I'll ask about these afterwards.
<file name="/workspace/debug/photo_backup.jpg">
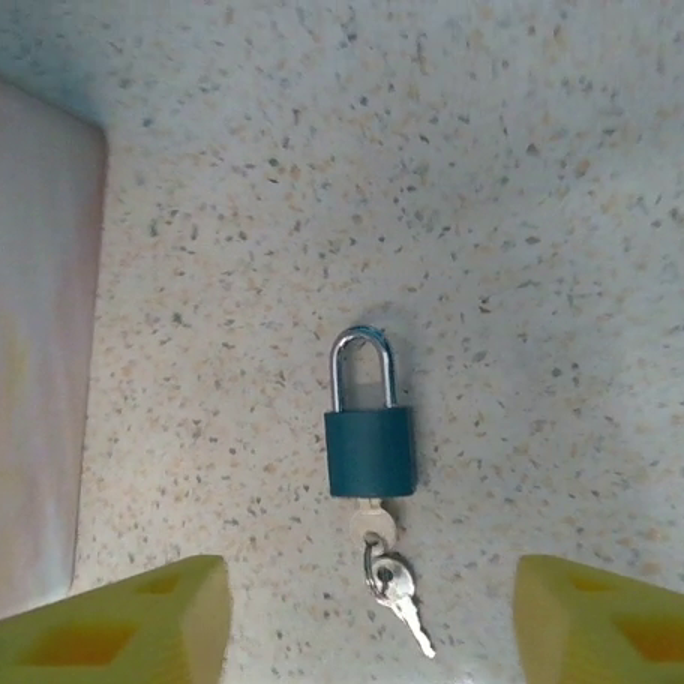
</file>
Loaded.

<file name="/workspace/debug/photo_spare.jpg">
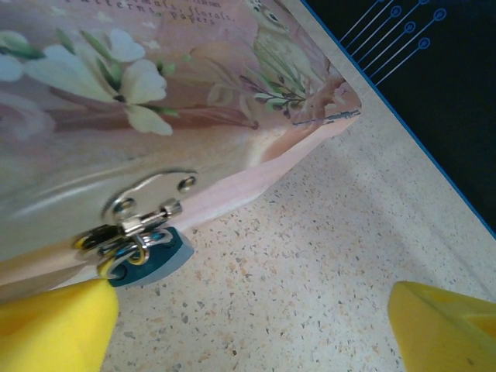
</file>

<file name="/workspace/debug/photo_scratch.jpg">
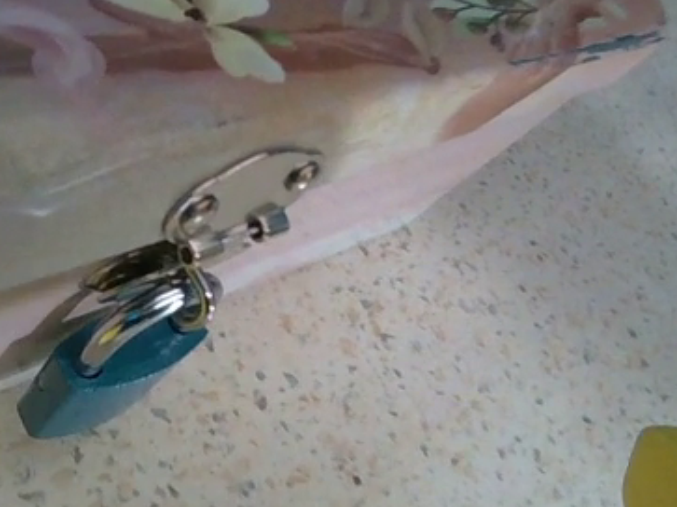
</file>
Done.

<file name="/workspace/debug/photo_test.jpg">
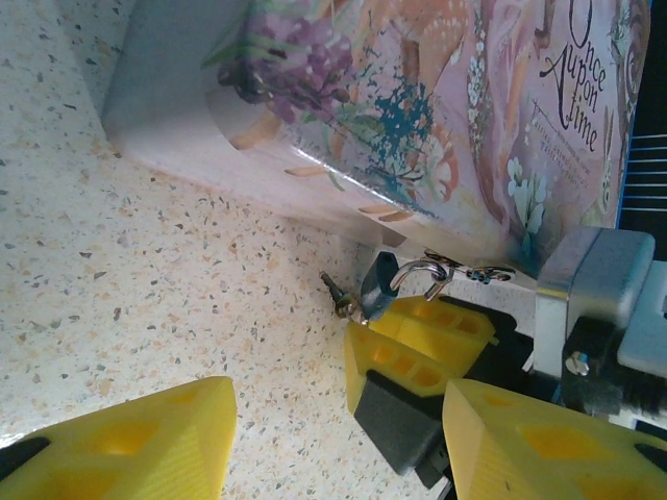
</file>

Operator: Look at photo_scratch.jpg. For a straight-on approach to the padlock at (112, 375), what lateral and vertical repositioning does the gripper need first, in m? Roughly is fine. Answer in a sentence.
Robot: Lining up the fingers on the padlock at (112, 375) means moving them 0.02 metres left and 0.00 metres up.
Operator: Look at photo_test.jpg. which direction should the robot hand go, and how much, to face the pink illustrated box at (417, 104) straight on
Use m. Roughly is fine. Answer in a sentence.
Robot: The in-plane displacement between the gripper axis and the pink illustrated box at (417, 104) amounts to 0.02 metres right and 0.06 metres up.
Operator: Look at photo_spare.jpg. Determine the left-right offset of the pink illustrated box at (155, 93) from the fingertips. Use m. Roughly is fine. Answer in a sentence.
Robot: In the left-right direction, the pink illustrated box at (155, 93) is displaced from the claw by 0.02 metres left.
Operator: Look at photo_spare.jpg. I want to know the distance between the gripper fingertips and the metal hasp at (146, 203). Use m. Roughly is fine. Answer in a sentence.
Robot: Measured from the fingertips, the metal hasp at (146, 203) is 0.05 metres away.
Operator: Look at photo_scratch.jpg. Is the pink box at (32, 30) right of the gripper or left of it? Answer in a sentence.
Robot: Relative to the gripper, the pink box at (32, 30) is on the left.
